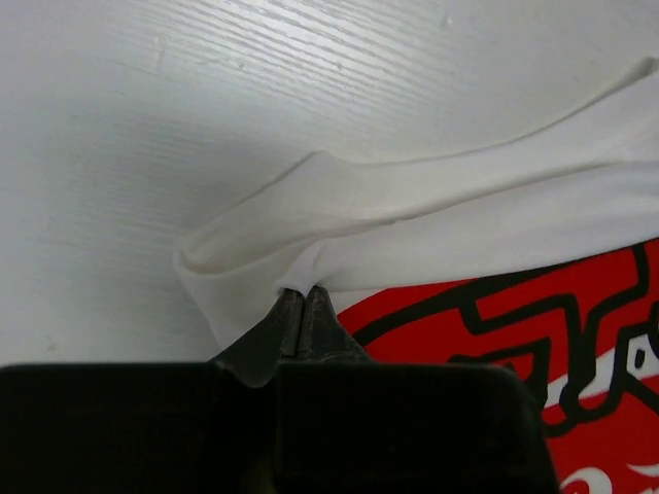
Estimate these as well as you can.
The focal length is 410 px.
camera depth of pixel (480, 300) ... 18 centimeters.
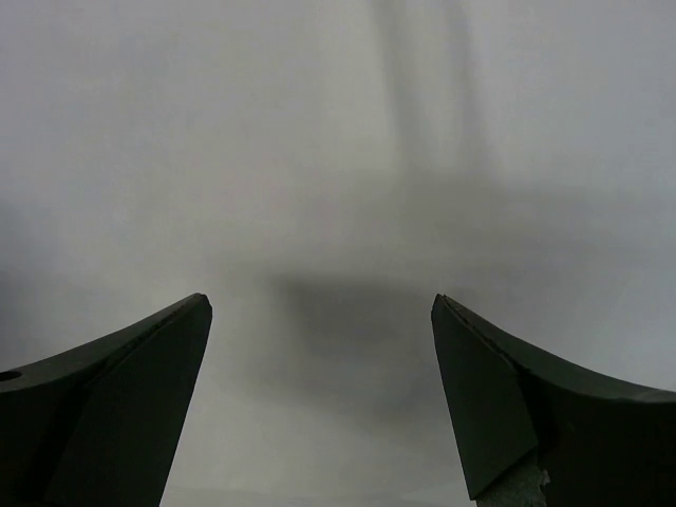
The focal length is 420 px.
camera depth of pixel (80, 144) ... 20 centimeters.
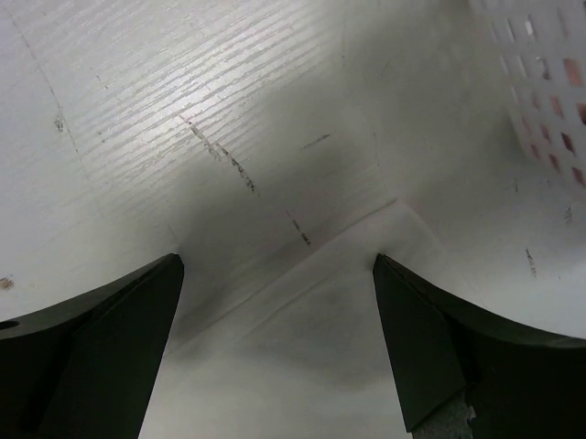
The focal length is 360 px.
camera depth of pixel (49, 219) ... 14 centimeters.
